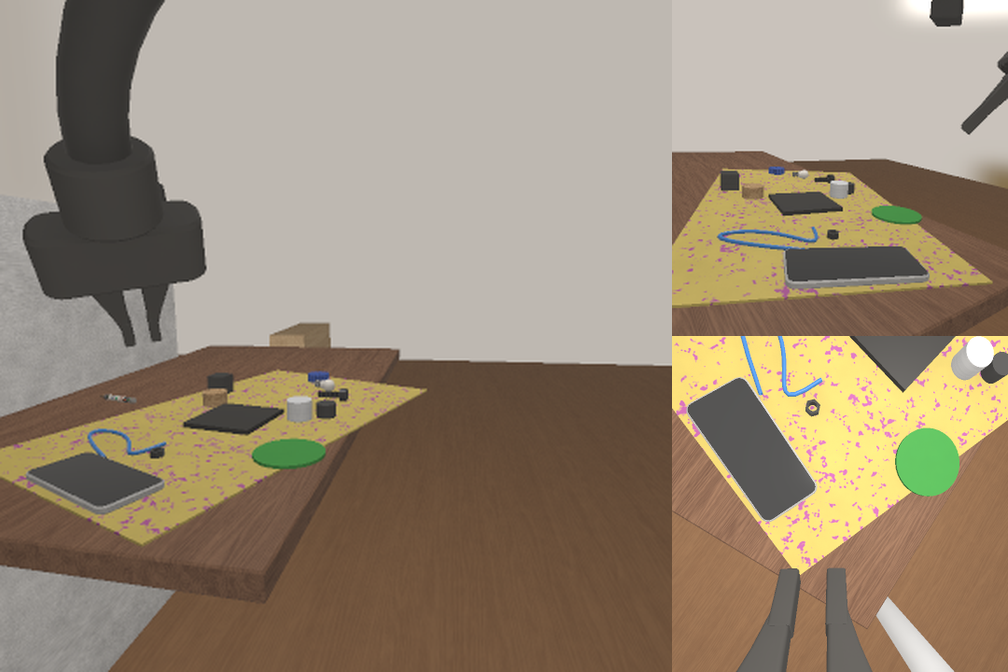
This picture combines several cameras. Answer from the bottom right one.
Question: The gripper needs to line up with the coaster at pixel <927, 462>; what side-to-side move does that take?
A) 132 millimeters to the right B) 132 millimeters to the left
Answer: A) 132 millimeters to the right

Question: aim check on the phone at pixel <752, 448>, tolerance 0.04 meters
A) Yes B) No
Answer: B) No

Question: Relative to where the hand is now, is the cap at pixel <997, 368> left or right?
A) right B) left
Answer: A) right

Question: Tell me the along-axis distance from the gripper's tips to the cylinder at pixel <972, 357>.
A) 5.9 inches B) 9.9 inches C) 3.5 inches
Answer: B) 9.9 inches

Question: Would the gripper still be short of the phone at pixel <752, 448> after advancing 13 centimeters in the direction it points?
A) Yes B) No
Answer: A) Yes

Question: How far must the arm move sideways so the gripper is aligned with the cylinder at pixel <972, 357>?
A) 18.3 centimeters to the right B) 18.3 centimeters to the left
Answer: A) 18.3 centimeters to the right

